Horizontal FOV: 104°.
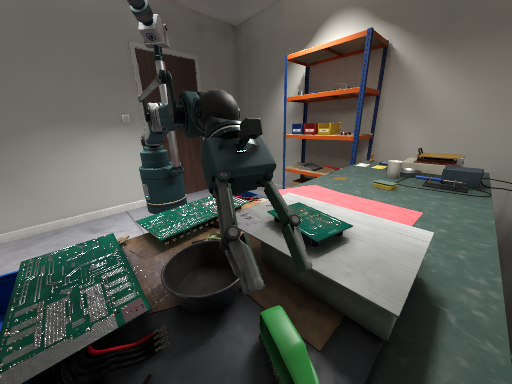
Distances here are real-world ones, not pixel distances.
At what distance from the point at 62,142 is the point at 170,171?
5.855ft

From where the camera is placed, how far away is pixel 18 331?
0.301 m

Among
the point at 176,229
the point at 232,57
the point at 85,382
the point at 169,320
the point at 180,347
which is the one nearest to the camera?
the point at 85,382

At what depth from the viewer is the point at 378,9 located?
189.9 cm

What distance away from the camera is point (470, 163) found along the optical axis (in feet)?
5.582

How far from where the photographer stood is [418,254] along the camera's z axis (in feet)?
1.204

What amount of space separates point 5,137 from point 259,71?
3.048m

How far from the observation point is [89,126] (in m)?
2.292

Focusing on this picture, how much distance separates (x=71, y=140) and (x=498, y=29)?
3.929 m

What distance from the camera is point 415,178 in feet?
4.062

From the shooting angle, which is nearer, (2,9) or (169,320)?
(169,320)

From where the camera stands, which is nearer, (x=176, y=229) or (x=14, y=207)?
(x=176, y=229)

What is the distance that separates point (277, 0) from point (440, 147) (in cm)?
263.9

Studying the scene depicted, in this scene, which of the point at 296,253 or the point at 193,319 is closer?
the point at 296,253

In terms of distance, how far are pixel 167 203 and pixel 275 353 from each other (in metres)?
1.360

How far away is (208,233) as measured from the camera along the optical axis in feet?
2.074

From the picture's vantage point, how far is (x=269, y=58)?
9.581 feet

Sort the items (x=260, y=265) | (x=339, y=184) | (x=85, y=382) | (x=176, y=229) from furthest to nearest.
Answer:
(x=339, y=184), (x=176, y=229), (x=260, y=265), (x=85, y=382)

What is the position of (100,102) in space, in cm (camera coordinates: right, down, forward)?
(-180.4, -103.8, 231.2)

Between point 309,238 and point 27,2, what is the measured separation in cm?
318.0

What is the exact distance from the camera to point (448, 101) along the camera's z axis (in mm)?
1708

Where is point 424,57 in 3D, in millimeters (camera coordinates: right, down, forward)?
(1480, -1181, 1750)

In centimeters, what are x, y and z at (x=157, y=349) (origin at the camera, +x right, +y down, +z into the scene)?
(-15.1, 24.2, 30.6)
